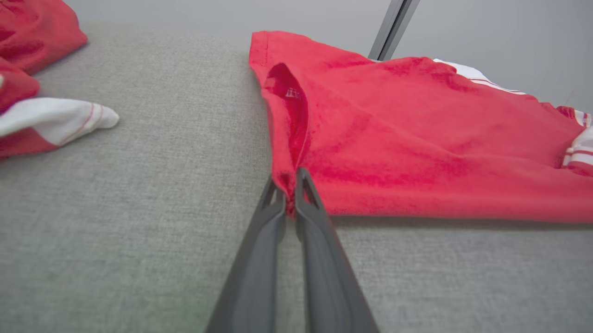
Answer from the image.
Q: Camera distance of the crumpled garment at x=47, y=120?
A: about 113 millimeters
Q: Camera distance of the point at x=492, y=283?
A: about 118 millimeters
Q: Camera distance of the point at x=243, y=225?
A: about 117 millimeters
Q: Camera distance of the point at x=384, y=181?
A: about 141 millimeters
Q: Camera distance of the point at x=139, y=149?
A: about 138 millimeters
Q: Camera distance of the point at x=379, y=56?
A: about 616 millimeters
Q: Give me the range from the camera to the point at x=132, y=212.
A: about 112 millimeters
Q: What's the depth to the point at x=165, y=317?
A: about 89 millimeters
